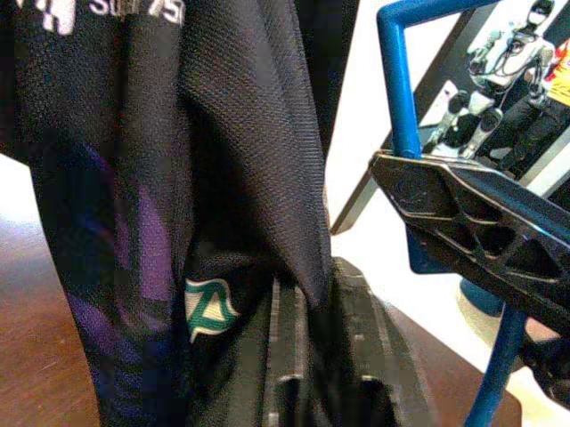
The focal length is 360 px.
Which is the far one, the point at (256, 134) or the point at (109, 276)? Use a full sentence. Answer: Ranking the point at (256, 134) and the point at (109, 276) by depth, the farther comes out as the point at (109, 276).
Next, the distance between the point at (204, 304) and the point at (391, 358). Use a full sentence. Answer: The distance separating the point at (204, 304) and the point at (391, 358) is roughly 1.9 inches.
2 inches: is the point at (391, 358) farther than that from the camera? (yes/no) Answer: yes
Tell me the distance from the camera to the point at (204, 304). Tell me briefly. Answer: The point at (204, 304) is at a depth of 3.7 inches.
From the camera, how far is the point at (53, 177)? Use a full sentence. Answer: The point at (53, 177) appears at a camera distance of 3.1 inches.
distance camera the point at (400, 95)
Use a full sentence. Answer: The z-distance from the camera to the point at (400, 95) is 4.5 inches.
